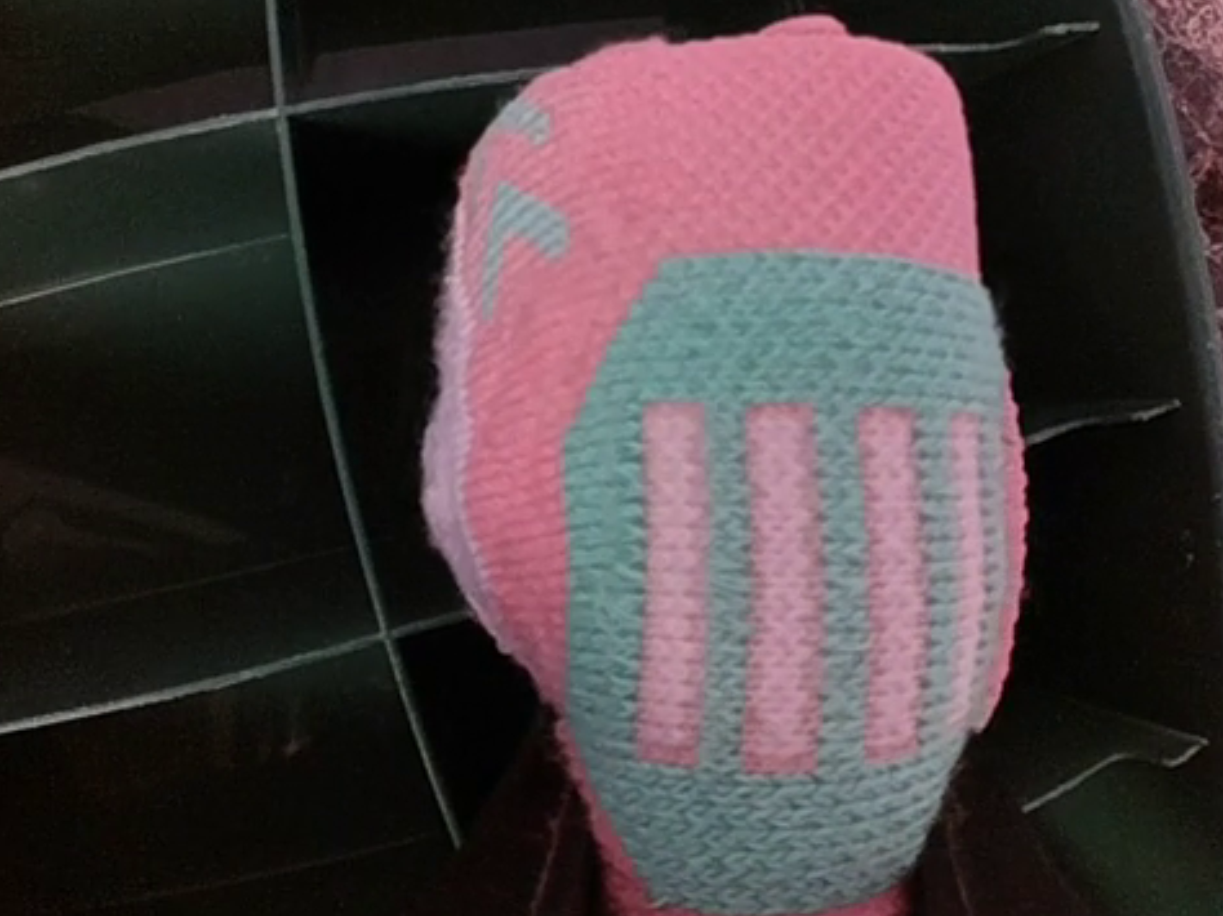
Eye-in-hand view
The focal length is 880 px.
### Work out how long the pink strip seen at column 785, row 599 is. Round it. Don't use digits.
two centimetres

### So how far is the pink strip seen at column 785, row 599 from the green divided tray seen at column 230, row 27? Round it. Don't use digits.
fifteen centimetres

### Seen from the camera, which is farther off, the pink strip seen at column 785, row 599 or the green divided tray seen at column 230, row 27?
the green divided tray

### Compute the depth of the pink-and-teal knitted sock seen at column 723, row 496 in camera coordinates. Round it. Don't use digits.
five centimetres

